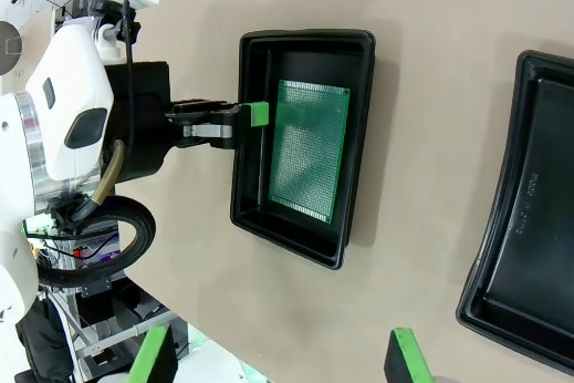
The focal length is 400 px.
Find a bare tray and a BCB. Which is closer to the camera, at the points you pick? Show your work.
Bare tray: at (557, 217), depth ≈ 21.9 cm
BCB: at (309, 149), depth ≈ 35.3 cm
Depths: 21.9 < 35.3
Closer to the camera: bare tray
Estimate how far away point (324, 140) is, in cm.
33.8
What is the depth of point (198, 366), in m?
0.738
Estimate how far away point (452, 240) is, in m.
0.280
